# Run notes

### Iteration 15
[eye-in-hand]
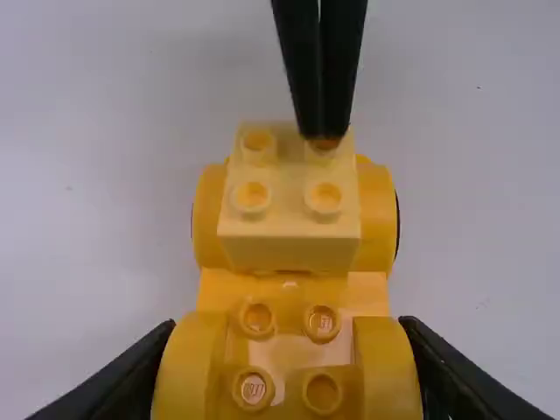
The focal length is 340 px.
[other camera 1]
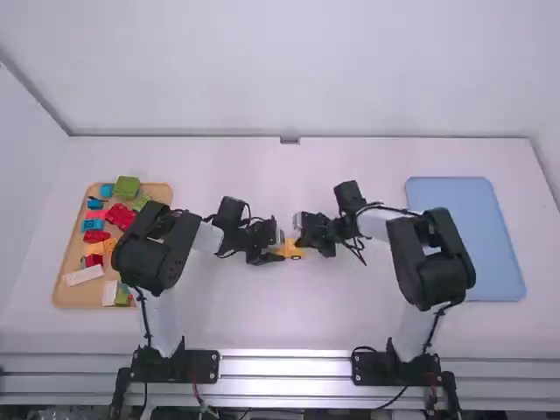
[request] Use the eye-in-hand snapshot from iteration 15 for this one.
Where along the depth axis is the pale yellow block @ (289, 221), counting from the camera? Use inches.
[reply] About 3.2 inches.
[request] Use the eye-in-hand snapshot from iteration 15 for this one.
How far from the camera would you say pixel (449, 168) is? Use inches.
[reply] About 5.3 inches.

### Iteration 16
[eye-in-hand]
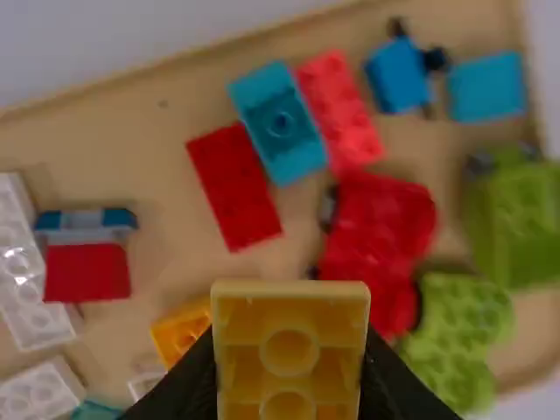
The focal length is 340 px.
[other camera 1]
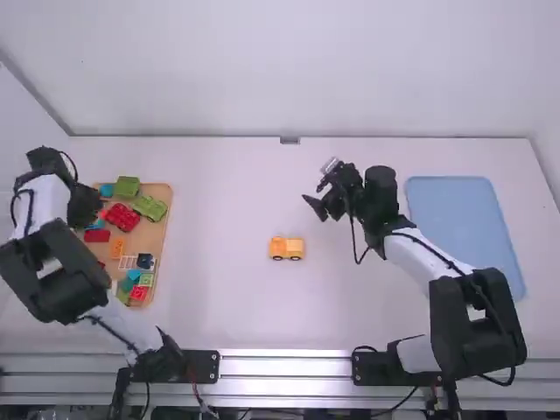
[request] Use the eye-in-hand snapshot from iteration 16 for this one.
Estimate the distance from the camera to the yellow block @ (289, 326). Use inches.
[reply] About 2.8 inches.
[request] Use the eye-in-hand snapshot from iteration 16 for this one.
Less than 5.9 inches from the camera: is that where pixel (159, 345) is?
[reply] No.

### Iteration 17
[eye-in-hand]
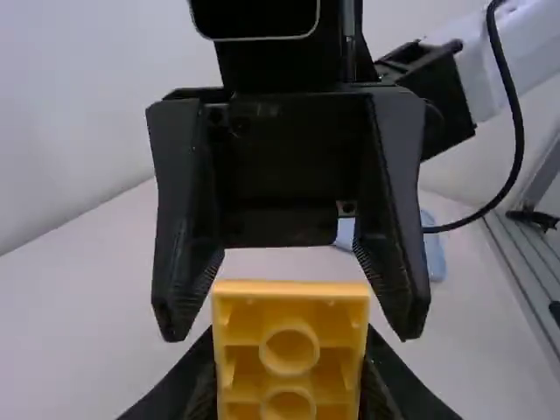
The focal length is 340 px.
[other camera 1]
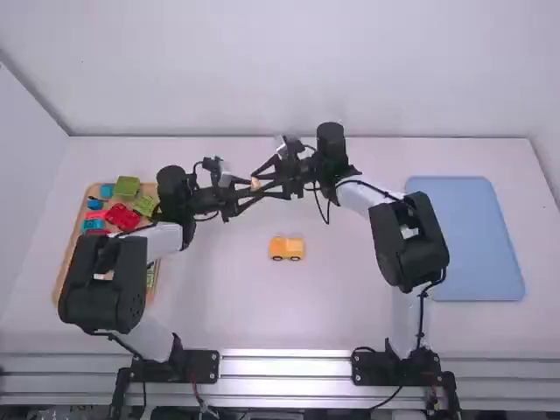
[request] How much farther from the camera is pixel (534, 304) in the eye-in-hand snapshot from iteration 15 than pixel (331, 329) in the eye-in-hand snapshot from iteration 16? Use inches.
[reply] 1.4 inches.
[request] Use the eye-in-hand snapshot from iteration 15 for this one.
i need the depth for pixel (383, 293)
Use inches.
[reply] About 3.6 inches.
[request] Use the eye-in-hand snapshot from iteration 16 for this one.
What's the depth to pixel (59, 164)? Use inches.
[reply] About 7.5 inches.
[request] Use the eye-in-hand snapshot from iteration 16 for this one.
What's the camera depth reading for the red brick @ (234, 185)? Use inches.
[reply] About 7.2 inches.
